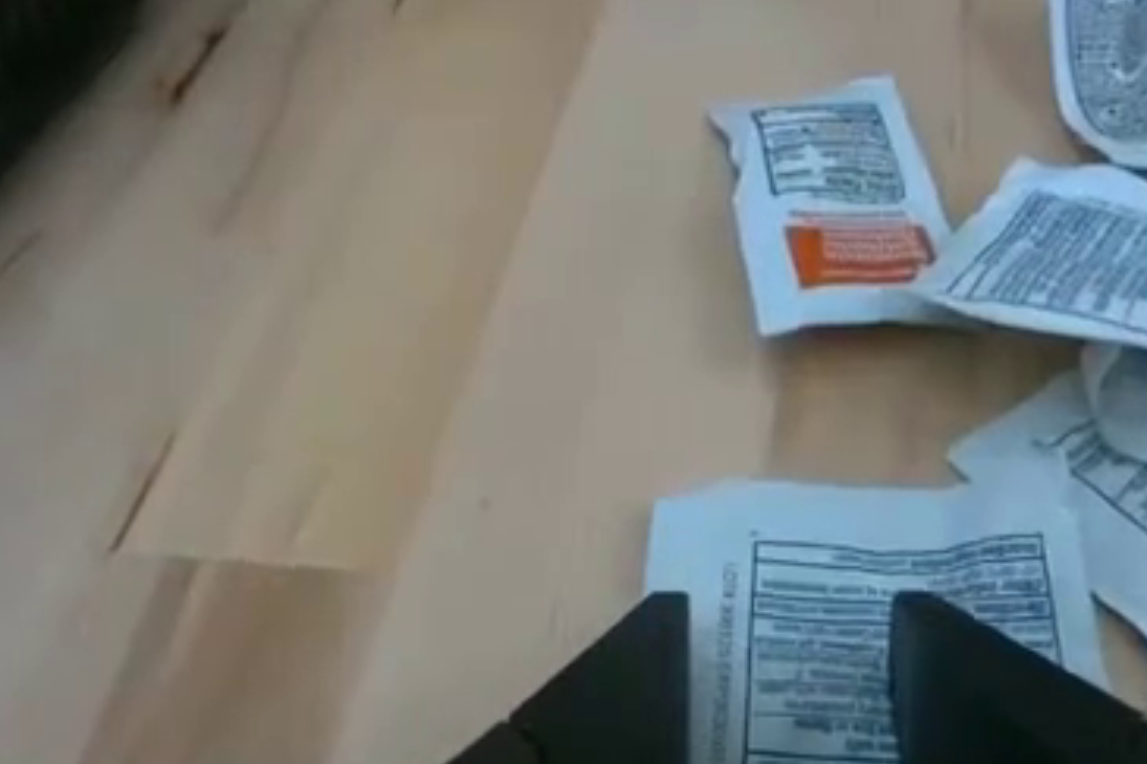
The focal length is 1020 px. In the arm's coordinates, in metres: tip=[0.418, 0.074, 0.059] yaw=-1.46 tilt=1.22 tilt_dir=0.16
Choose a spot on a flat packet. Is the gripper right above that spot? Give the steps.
Flat packet: pixel (799, 561)
Where the gripper would land: (799, 657)
Offset right in the image ≈ 0.000 m
Offset up in the image ≈ 0.013 m
Image right, in the arm's axes = (cos(yaw), sin(yaw)) = (cos(-1.46), sin(-1.46)) = (0.111, -0.994)
Image up, in the arm's axes = (-sin(yaw), cos(yaw)) = (0.994, 0.111)
Move = offset right × image right + offset up × image up = 0.000 × (0.111, -0.994) + 0.013 × (0.994, 0.111) = (0.013, 0.001) m
Target = tip + move = (0.418, 0.074) + (0.013, 0.001) = (0.431, 0.075) m
Distance to move = √(0.013² + 0.001²) = 0.013 m
Lined up (within 0.02 m)? 0.013 < 0.02, so yes
